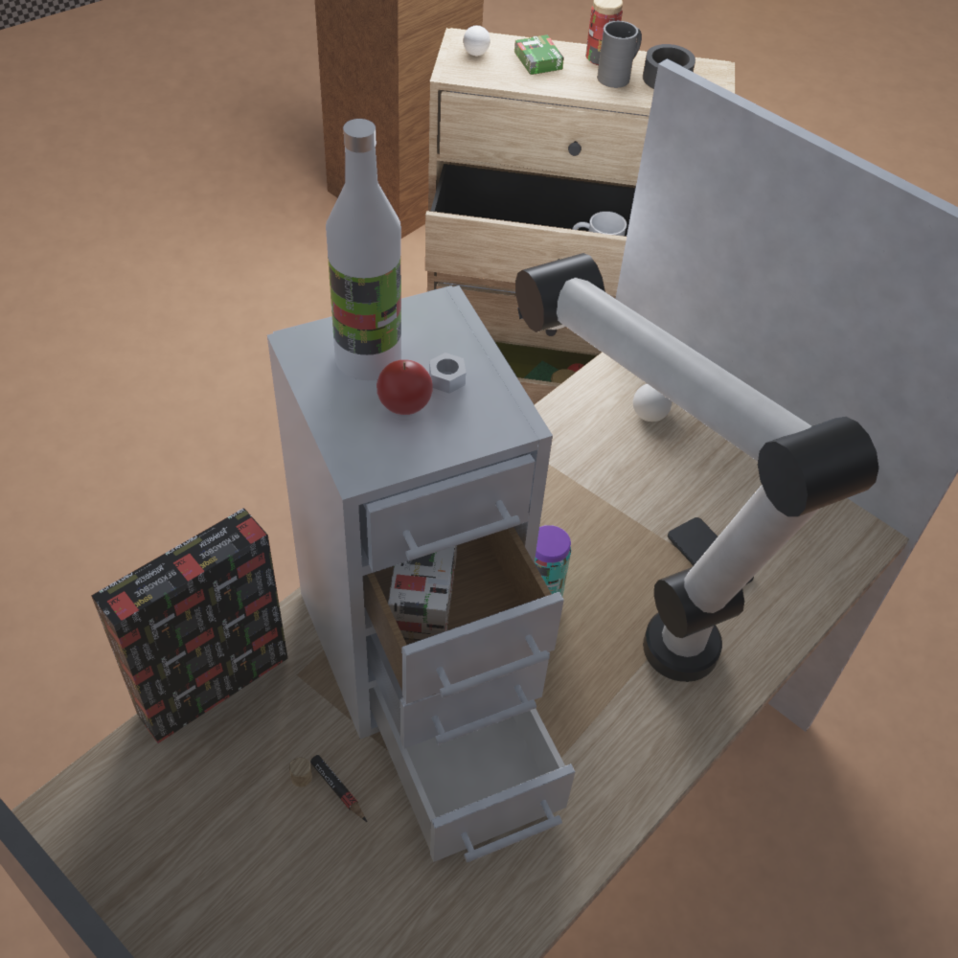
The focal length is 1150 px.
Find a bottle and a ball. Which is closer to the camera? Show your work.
Bottle: pixel (364, 263), depth ≈ 115.9 cm
Ball: pixel (650, 404), depth ≈ 195.4 cm
Compare the depths: 115.9 < 195.4
Closer: bottle
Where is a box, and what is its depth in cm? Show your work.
Position in the image: (195, 624)
Edges: (121, 671), (275, 582)
Size in the image = √((275 − 121)² + (671 − 582)²) = 178 px
Actual size ≈ 22.2 cm
Depth = focal length × actual size / size in the image = 1150 × 22.2 / 178 = 143.4 cm
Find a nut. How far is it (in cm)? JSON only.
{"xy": [447, 365], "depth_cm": 129.7}
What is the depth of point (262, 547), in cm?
144.6
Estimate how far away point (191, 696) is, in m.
1.559
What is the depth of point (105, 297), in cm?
310.2
